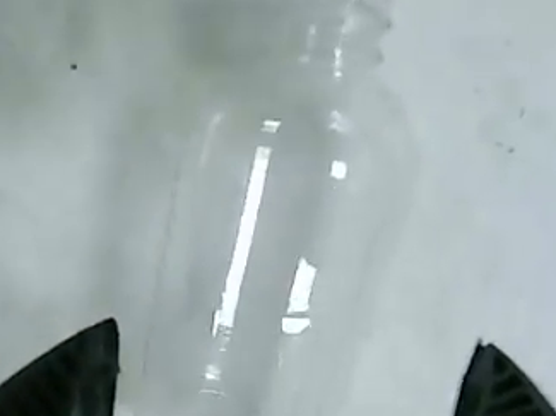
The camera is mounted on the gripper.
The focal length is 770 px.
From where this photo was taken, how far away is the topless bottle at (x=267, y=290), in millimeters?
around 173 mm
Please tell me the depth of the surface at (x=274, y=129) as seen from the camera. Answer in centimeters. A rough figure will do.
around 16 cm
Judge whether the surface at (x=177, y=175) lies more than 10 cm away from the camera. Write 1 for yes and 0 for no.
1
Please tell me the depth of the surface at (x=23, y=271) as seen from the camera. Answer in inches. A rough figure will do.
around 7 in
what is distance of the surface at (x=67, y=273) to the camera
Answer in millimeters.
around 166 mm
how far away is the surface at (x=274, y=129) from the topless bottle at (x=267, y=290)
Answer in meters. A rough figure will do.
around 0.04 m
